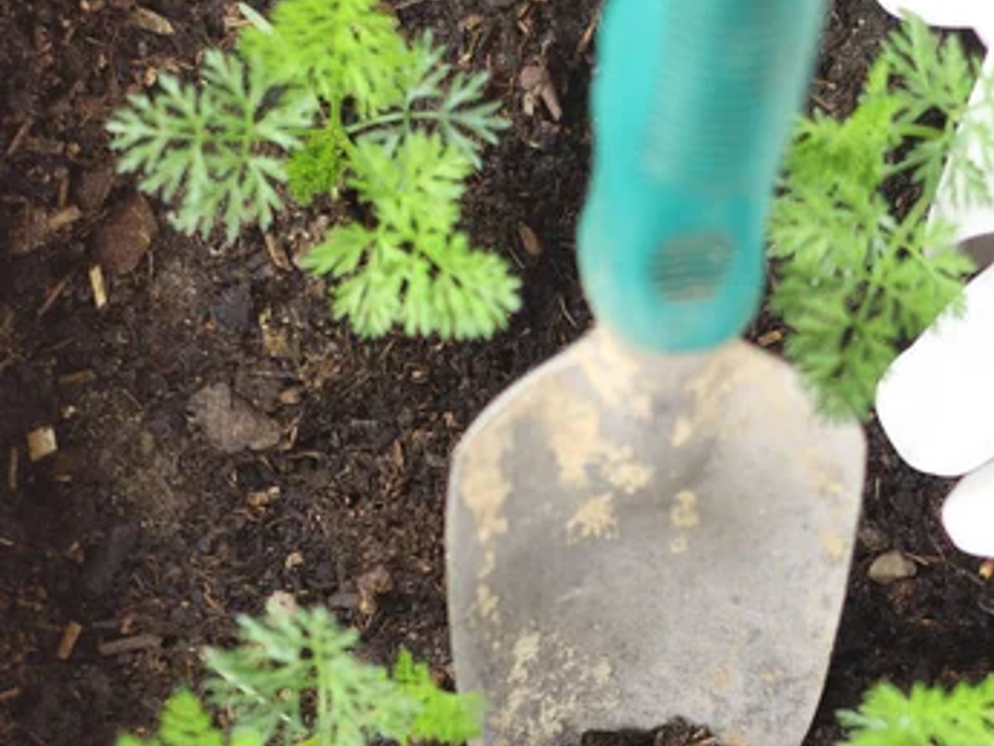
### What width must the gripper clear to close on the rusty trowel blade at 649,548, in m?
0.084

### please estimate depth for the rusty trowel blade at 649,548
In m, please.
0.483

